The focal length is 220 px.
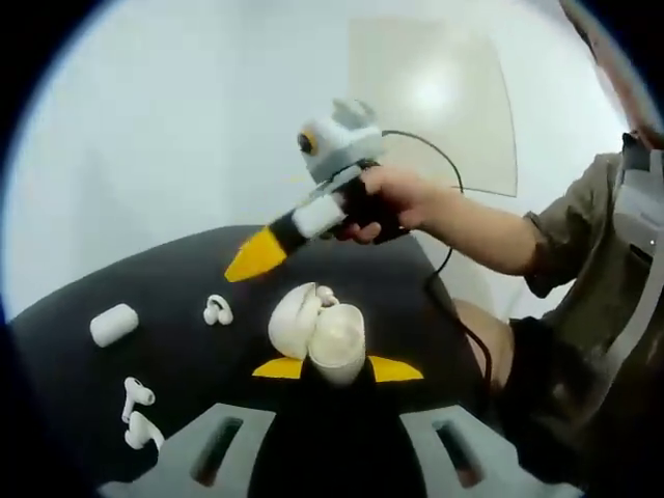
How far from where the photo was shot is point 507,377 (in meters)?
0.197

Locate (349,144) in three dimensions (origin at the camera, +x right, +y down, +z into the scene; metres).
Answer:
(0.006, -0.089, 0.162)

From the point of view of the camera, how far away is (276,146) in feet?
2.303

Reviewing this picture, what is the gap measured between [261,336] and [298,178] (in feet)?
2.171

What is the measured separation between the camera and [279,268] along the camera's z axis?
305mm

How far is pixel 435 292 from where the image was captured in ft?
0.749

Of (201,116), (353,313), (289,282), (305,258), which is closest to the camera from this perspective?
(353,313)

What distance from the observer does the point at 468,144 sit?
56.7 centimetres

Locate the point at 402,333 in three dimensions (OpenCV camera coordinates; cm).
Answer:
(4.7, 6.1, 16.0)

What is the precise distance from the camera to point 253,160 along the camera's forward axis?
28.86 inches

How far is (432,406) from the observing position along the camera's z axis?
5.8 centimetres

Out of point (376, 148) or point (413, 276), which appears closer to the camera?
point (376, 148)

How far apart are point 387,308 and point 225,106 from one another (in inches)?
38.11

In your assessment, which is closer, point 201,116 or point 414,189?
point 414,189

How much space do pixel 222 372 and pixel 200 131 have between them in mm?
825

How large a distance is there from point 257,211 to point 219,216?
6.69 inches

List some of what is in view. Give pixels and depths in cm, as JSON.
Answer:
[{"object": "open white clamshell charging case", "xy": [316, 332], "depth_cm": 10.3}, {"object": "black table", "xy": [187, 270], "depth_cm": 29.2}]

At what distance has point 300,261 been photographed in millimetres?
333
